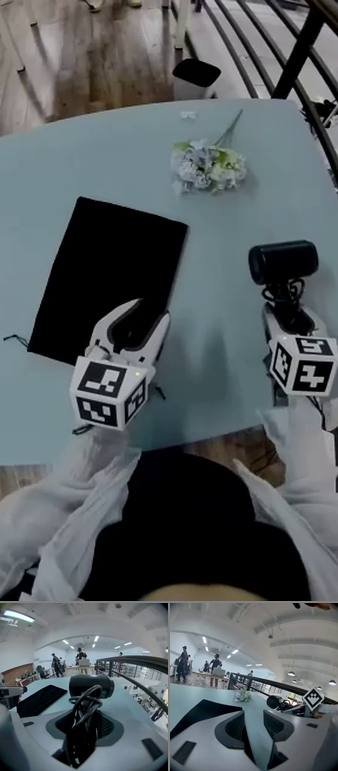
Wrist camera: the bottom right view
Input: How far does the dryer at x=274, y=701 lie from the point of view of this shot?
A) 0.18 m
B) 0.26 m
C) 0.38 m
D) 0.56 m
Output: B
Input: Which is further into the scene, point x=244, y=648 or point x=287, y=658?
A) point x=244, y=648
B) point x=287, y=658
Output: B
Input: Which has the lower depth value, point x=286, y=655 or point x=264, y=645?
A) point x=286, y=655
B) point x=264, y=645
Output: B
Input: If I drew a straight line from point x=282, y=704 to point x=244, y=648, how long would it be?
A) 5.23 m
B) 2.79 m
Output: B
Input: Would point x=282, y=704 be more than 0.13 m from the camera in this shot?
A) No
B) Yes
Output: B
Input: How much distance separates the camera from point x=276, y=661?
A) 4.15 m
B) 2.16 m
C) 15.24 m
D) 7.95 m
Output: A
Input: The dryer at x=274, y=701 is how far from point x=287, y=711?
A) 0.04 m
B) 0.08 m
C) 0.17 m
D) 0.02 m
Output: B
